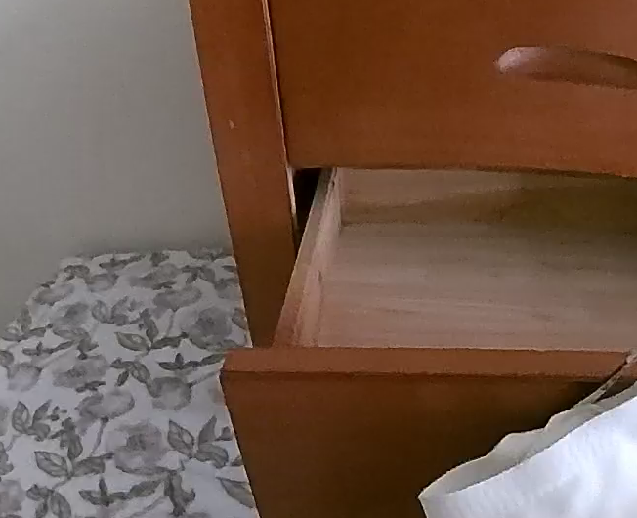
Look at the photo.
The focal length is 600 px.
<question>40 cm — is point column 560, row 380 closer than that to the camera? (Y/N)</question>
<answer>Y.</answer>
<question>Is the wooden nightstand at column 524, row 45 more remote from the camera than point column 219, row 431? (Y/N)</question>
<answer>N.</answer>
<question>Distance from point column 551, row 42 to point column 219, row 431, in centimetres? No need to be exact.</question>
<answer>About 44 cm.</answer>
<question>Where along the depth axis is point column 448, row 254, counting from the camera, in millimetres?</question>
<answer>About 470 mm.</answer>
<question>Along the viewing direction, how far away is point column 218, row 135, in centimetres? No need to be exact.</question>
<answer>About 38 cm.</answer>
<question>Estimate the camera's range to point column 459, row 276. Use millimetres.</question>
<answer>About 444 mm.</answer>
